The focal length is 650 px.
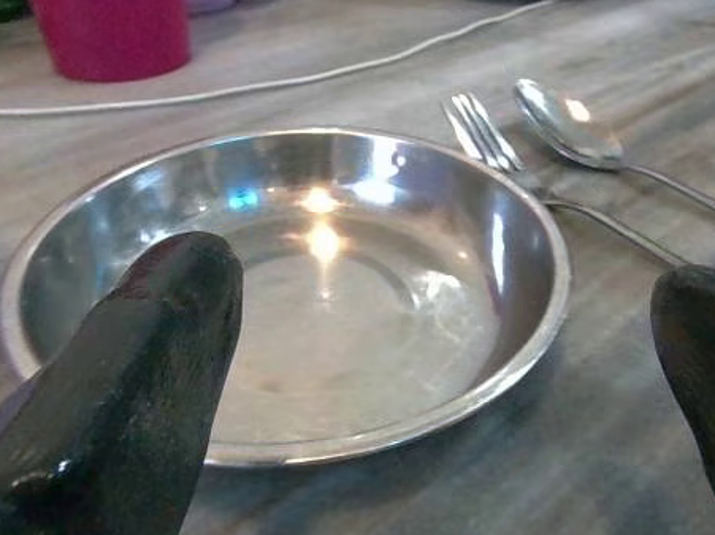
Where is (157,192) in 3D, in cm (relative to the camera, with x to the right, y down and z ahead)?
(-6.9, -2.6, 22.8)

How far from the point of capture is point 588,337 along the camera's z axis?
0.660 ft

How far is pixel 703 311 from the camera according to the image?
85 millimetres

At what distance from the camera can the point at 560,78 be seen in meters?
0.398

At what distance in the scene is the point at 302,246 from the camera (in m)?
0.230

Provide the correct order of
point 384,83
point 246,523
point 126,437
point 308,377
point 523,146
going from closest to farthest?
point 126,437 → point 246,523 → point 308,377 → point 523,146 → point 384,83

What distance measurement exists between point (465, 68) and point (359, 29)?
11.3cm

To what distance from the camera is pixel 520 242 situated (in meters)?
0.206

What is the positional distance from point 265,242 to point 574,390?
113mm

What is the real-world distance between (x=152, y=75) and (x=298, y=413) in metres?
0.294

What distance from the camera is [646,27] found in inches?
19.76

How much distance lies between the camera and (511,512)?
0.154 meters

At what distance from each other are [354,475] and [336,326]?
5.6cm

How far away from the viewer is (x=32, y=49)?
43.6cm

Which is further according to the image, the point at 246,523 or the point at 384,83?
the point at 384,83

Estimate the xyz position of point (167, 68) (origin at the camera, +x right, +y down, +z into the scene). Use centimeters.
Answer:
(-11.8, -12.4, 40.6)

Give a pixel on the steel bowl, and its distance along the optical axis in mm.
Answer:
[292, 287], 219 mm

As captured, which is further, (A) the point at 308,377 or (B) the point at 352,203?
(B) the point at 352,203
